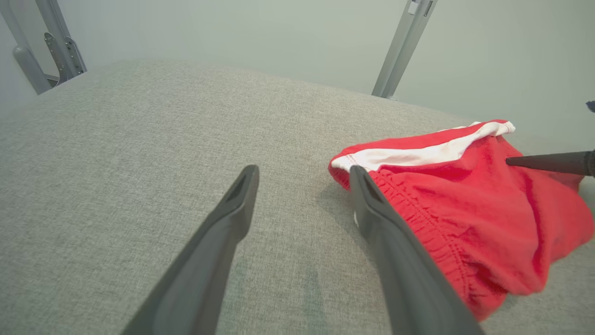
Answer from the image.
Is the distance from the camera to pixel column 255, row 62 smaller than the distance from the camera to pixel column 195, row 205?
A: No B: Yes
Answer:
A
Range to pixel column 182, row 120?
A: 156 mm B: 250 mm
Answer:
B
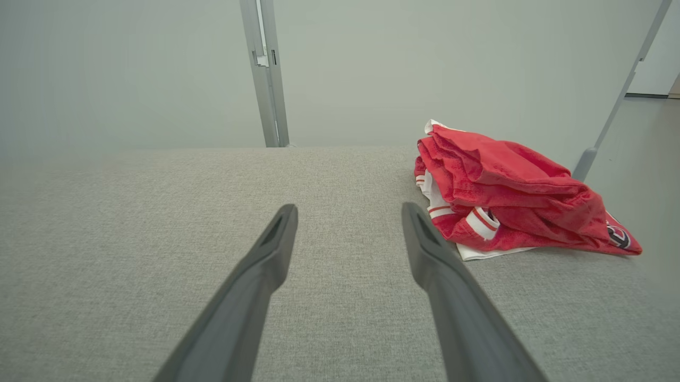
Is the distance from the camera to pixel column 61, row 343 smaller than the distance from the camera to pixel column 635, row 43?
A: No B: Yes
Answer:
B
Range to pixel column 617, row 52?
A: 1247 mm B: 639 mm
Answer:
B
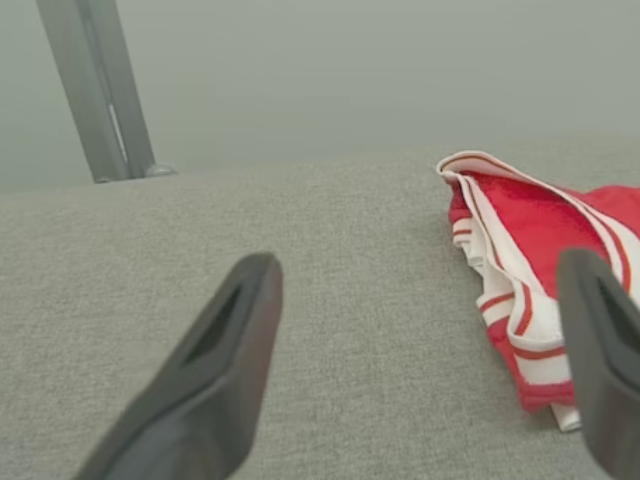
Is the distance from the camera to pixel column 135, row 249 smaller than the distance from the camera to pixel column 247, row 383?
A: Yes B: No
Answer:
B
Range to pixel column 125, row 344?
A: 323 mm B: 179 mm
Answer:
A
